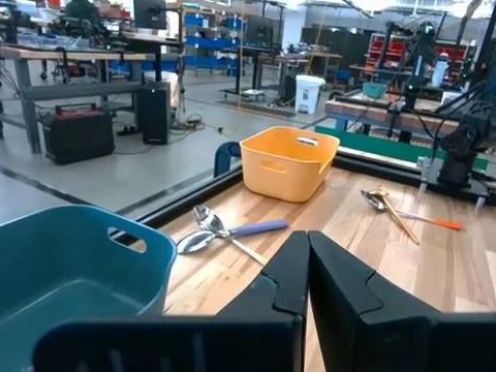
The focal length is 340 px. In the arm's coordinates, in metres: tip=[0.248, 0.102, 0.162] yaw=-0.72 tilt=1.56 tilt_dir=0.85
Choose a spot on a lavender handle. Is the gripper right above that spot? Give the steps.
Lavender handle: pixel (249, 228)
Spot straight below the gripper: below the image
Offset right in the image ≈ -0.032 m
Offset up in the image ≈ 0.307 m
Image right, in the arm's axes = (cos(yaw), sin(yaw)) = (cos(-0.72), sin(-0.72)) = (0.752, -0.659)
Image up, in the arm's axes = (-sin(yaw), cos(yaw)) = (0.659, 0.752)
Move = offset right × image right + offset up × image up = -0.032 × (0.752, -0.659) + 0.307 × (0.659, 0.752) = (0.178, 0.252) m
Goal = tip + move = (0.248, 0.102) + (0.178, 0.252) = (0.426, 0.354) m
Length of the move = √(0.178² + 0.252²) = 0.309 m
Lined up (within 0.02 m)? 0.309 ≥ 0.02, so no
